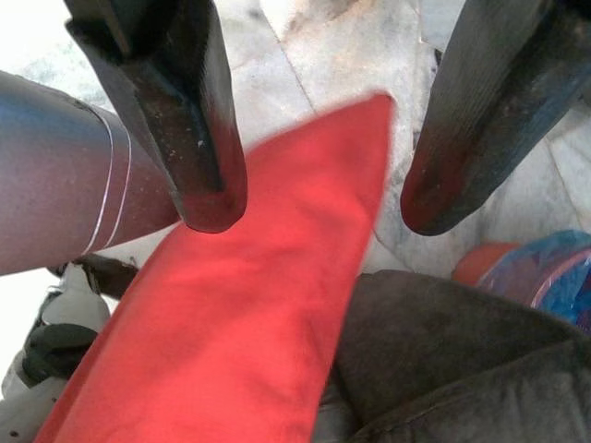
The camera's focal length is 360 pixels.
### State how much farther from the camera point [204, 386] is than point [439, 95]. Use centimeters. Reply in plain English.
4.9 centimetres, approximately.

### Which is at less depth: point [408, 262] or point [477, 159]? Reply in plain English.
Point [477, 159], by the look of it.

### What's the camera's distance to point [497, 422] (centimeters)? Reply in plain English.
Estimated at 24.8 centimetres.

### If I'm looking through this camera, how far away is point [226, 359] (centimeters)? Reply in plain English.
I'd say 13.8 centimetres.

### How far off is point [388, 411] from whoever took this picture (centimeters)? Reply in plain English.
About 32.0 centimetres from the camera.

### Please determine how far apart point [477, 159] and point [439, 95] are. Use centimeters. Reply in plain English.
~2.6 centimetres

